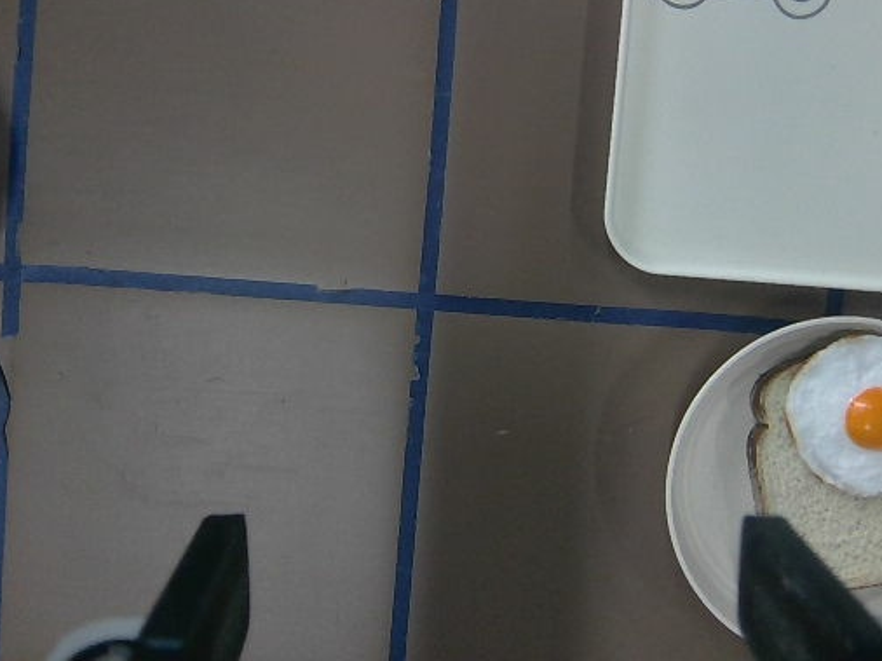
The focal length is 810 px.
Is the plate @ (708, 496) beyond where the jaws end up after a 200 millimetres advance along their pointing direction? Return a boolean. true
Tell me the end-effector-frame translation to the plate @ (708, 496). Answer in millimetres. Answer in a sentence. It's 151 millimetres to the right, 124 millimetres down and 302 millimetres forward.
